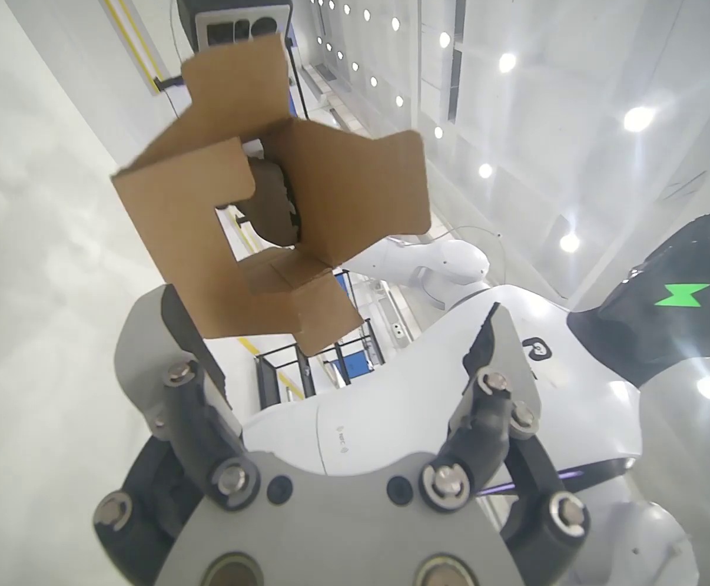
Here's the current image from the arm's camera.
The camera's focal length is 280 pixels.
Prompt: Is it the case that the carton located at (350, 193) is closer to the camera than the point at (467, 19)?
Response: Yes.

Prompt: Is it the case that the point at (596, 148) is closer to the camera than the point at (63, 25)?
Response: No.

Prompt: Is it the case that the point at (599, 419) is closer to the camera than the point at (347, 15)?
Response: Yes.

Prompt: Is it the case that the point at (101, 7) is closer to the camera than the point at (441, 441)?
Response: No.

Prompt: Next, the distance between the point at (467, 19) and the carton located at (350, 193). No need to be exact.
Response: 4.9 m.

